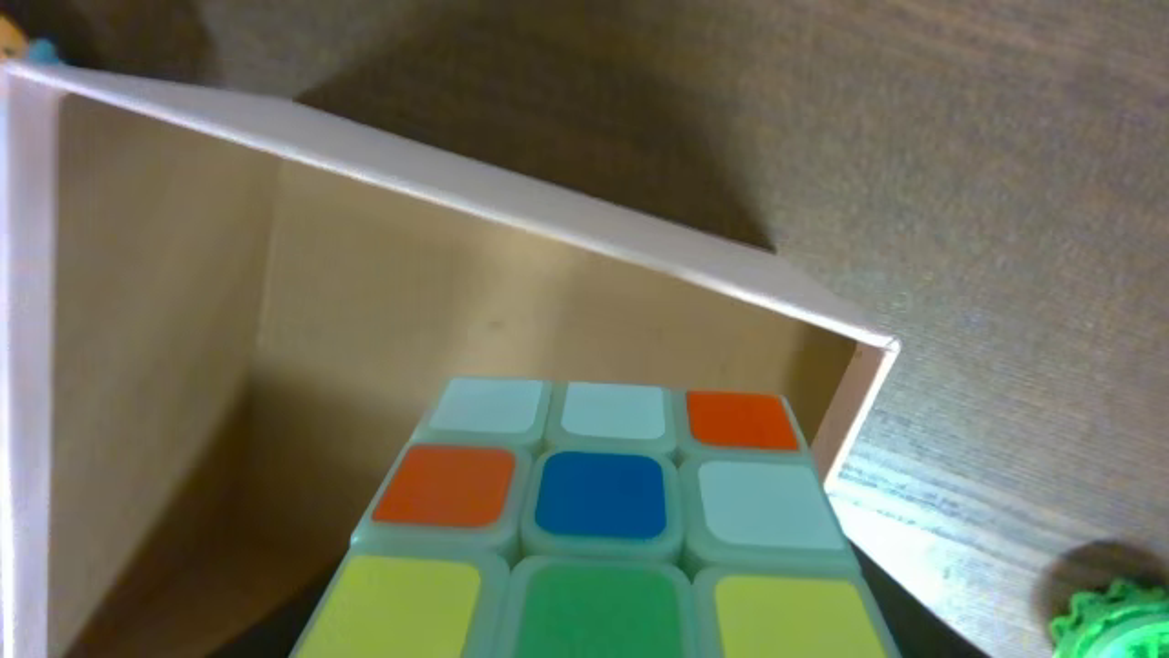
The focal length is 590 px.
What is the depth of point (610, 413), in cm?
8.8
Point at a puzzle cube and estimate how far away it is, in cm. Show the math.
Pixel: (448, 501)
Edge pixels: (376, 493), (520, 504)
Span in the image = √((520 - 376)² + (504 - 493)²) = 144 px
Real span ≈ 1.8 cm
Distance from the camera = focal length × real span / span in the image = 590 × 1.8 / 144 = 7.4 cm
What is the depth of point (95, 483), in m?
0.18
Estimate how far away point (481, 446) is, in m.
0.08
